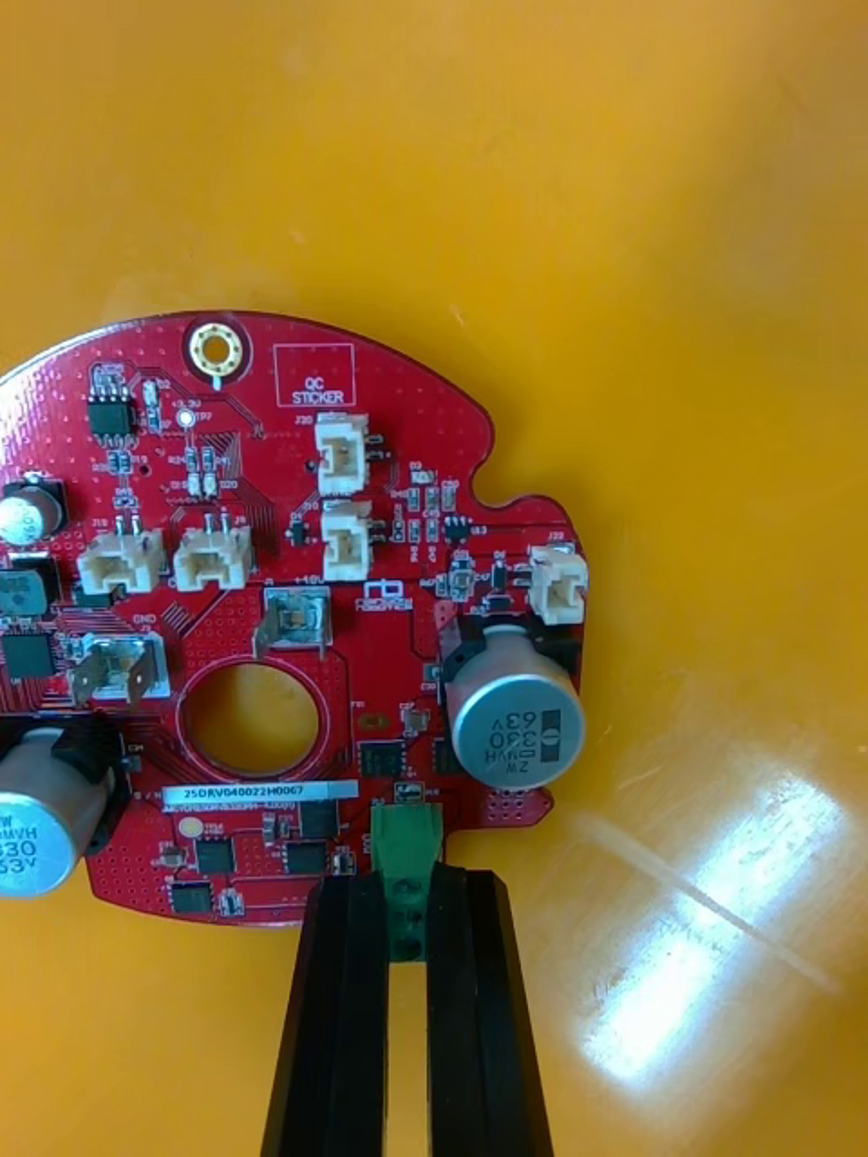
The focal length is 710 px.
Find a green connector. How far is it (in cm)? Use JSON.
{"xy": [407, 846], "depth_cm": 10.0}
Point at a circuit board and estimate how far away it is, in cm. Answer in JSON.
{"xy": [272, 599], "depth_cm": 9.3}
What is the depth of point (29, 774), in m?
0.086
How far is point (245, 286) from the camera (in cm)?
9.6
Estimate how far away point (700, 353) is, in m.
0.096
